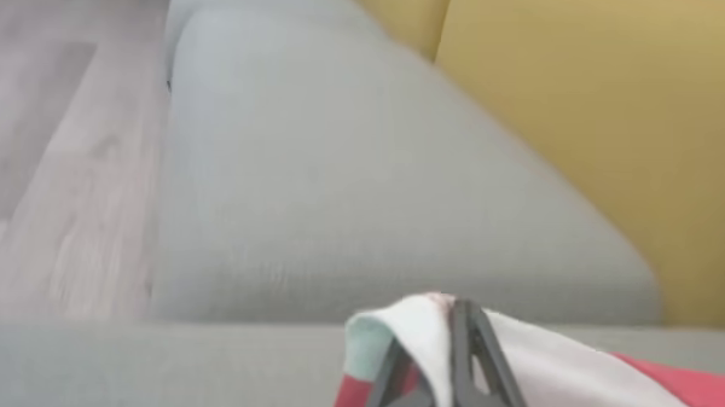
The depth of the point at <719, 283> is 673 mm.
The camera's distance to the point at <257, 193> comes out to 621 mm.
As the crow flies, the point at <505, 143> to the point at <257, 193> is 482 mm.
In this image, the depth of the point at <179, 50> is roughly 1344 mm.
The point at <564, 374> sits 107 mm from the camera.
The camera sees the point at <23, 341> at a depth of 352 mm.
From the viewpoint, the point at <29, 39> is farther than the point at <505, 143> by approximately 1115 mm.
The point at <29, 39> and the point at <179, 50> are 1006 mm apart.
